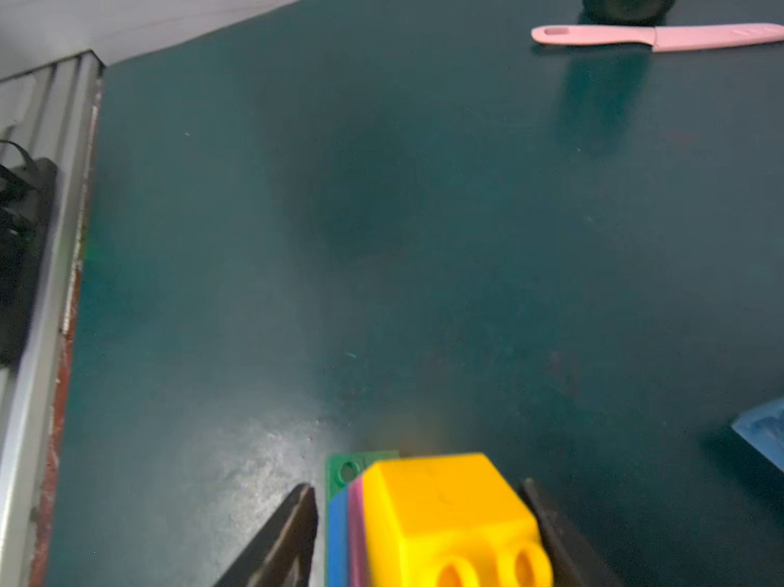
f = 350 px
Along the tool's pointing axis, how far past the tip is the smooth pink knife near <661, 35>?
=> About 31.3 cm.
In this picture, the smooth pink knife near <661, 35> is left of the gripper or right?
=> Should be right.
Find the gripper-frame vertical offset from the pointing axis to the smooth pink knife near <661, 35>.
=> Go 15.1 cm up.
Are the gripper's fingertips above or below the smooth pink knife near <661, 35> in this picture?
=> The gripper's fingertips appear below the smooth pink knife near <661, 35> in the picture.
